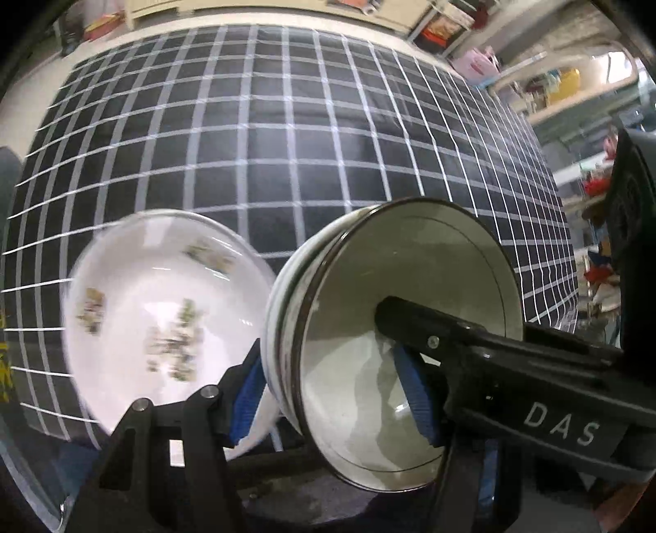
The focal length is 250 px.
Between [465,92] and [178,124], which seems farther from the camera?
[465,92]

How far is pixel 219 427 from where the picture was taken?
6.1 cm

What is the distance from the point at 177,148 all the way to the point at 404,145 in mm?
221

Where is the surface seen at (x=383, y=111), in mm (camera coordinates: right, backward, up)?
(56, -234, 182)

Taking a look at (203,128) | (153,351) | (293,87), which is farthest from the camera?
(293,87)

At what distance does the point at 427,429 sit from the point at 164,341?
6.65 inches

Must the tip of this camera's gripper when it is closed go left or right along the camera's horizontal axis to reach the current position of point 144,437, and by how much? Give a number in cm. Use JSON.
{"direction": "left", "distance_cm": 5.5}

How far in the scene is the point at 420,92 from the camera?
0.875 feet

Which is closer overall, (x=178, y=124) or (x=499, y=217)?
(x=178, y=124)

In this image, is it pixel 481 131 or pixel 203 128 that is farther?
pixel 481 131

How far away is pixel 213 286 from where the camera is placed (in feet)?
0.532

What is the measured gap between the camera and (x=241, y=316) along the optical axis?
0.540ft

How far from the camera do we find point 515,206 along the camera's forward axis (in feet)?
1.027

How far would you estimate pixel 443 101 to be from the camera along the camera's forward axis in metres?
0.284

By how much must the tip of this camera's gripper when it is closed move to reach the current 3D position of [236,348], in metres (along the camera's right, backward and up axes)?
(-0.066, -0.031, -0.016)

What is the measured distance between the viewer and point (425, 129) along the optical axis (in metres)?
0.254

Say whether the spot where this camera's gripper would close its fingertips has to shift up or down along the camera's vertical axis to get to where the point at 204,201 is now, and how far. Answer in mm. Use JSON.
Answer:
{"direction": "up", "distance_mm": 90}

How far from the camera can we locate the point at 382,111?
0.234 m

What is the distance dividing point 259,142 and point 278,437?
239 mm

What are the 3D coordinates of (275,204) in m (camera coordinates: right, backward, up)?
(-0.044, -0.184, 0.054)

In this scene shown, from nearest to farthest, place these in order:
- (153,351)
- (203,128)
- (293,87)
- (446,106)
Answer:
(153,351)
(203,128)
(293,87)
(446,106)

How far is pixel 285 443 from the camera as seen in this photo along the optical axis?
0.164 metres

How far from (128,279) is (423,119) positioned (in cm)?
34.8

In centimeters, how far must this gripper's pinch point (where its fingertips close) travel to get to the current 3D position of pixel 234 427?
7.5

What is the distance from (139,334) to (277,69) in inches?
11.16

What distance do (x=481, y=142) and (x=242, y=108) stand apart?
0.339 metres

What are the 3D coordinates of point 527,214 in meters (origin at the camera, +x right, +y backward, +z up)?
(0.336, -0.330, 0.106)
